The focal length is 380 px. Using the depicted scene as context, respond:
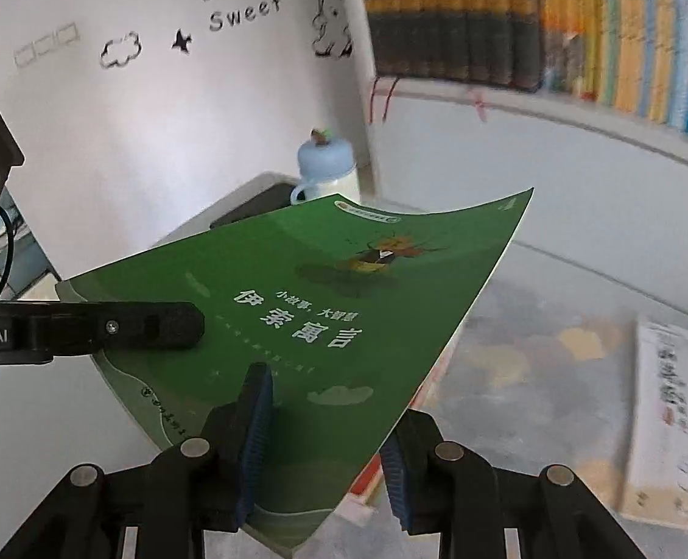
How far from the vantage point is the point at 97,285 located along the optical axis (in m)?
0.159

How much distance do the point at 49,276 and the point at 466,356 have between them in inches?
56.16

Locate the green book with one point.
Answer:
[313,326]

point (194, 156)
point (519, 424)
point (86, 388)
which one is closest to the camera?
point (519, 424)

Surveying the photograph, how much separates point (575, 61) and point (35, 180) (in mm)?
1452

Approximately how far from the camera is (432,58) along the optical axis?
36.6 centimetres

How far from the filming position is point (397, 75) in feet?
1.347

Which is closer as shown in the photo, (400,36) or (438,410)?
(438,410)

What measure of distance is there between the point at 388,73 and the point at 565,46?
8.72 inches

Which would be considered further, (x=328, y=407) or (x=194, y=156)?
(x=194, y=156)

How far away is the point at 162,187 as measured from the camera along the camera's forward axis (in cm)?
132.7

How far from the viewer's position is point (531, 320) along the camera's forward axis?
339mm

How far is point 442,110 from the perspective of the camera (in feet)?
1.283

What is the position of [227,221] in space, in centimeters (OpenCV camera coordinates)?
(-17.8, -9.0, 55.2)

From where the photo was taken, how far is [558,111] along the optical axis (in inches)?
11.94

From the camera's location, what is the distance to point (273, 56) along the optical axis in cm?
145.8

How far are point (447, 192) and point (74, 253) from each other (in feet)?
4.366

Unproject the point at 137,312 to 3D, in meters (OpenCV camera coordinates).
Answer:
(-0.079, 0.013, 0.128)
